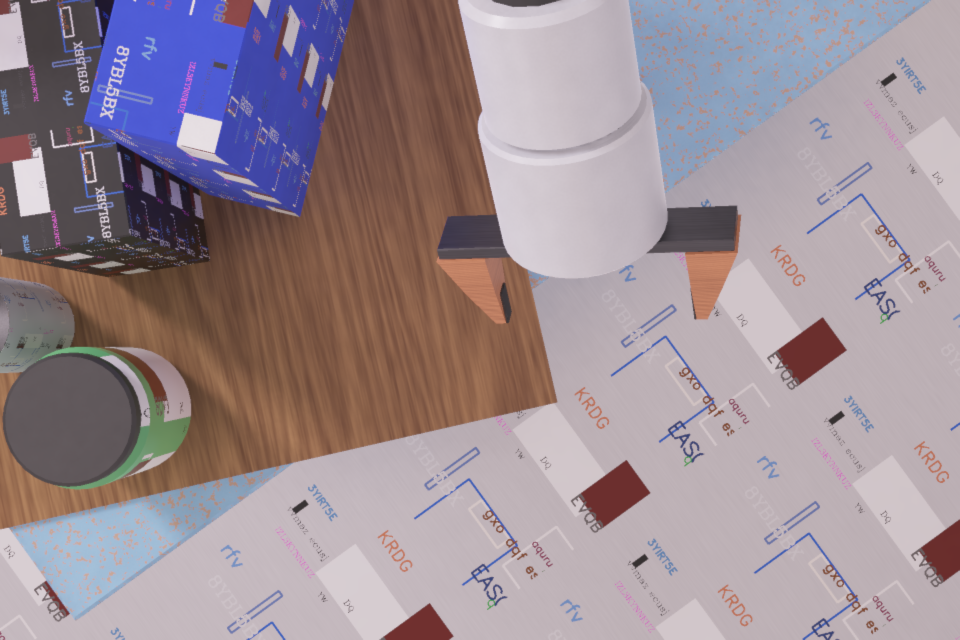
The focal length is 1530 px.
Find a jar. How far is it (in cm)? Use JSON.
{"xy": [95, 415], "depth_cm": 77.4}
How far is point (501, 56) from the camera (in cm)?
56.1
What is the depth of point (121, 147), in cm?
71.6
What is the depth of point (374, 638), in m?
1.79
